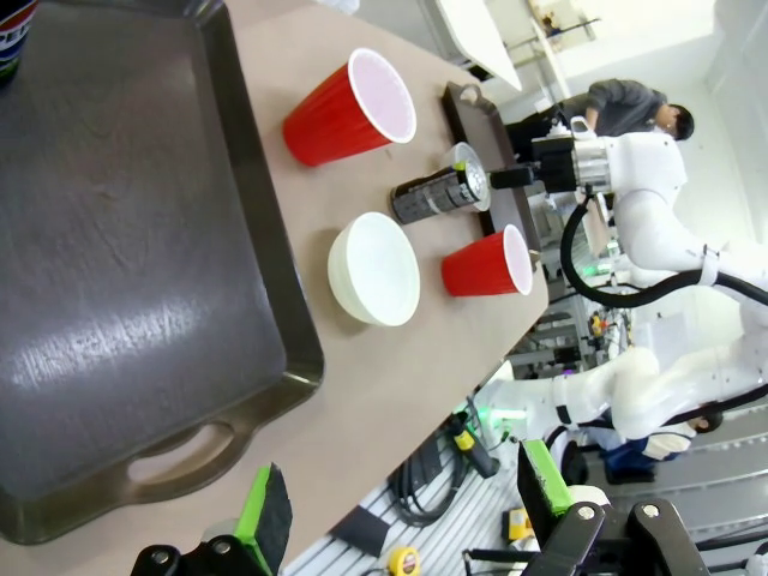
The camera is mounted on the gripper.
how wide the can seen at column 454, row 186 is (cm)? Roughly is fine.
Answer: Approximately 5cm.
Determine whether the tray seen at column 156, row 317 or the red cup seen at column 361, row 111 is closer to the camera.
Answer: The tray.
How far away does the bowl seen at column 375, row 279 sit from the point where this was shot (cm)? Roughly is fine.
Answer: Approximately 43cm.
